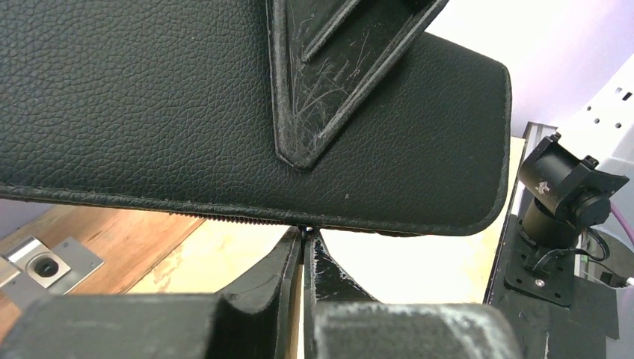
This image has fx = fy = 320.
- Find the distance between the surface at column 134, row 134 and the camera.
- That's 93mm.
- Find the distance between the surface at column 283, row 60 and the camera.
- That's 104mm.
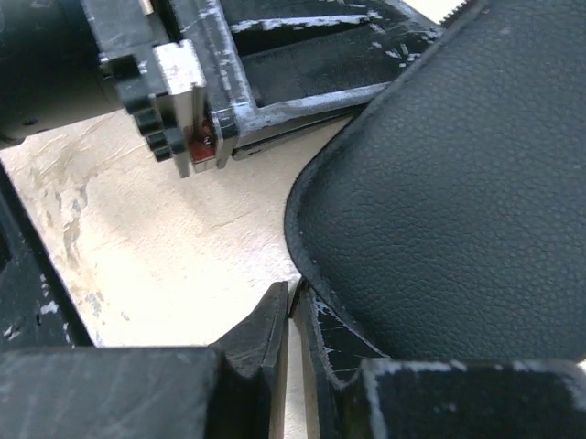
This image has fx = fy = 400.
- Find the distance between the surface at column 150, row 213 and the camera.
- That's 186mm.
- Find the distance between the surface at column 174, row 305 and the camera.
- That's 176mm.
